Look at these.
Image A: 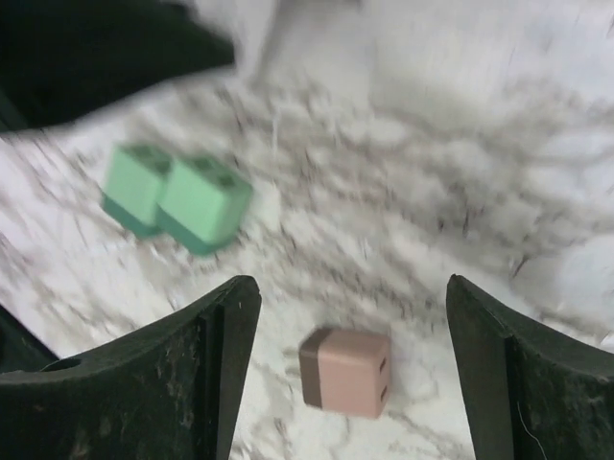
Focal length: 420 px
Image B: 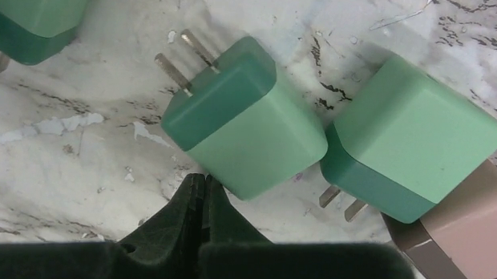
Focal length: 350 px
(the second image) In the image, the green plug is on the right.
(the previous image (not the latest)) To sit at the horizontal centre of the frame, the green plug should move right.
